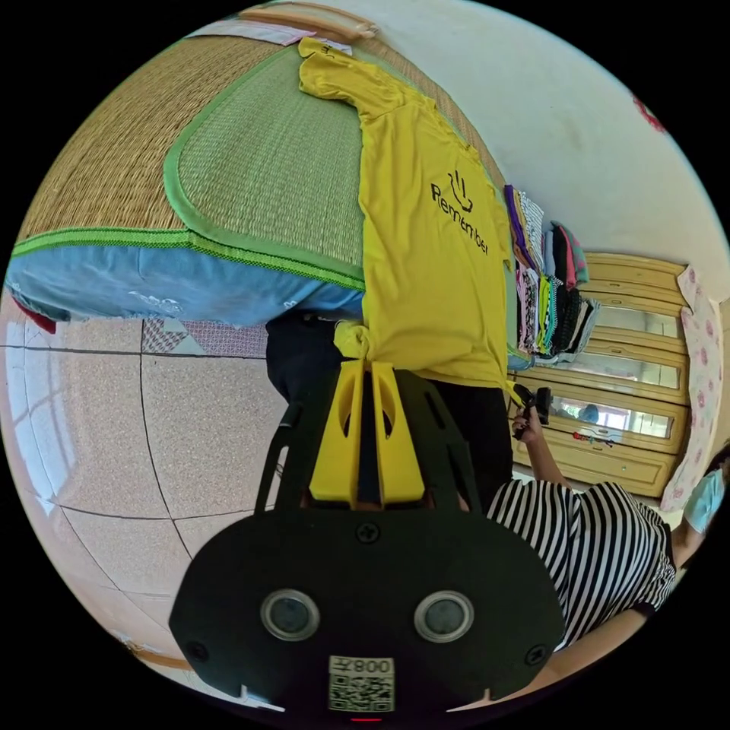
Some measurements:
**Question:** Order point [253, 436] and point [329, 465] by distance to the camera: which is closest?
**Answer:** point [329, 465]

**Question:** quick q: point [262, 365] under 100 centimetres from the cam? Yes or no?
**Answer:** Yes

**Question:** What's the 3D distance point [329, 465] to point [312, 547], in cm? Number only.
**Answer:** 2.9

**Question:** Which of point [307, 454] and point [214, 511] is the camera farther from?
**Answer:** point [214, 511]

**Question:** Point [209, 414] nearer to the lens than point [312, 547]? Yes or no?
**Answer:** No

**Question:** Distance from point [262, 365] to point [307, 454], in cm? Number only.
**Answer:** 62.0

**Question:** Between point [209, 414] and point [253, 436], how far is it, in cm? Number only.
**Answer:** 15.7

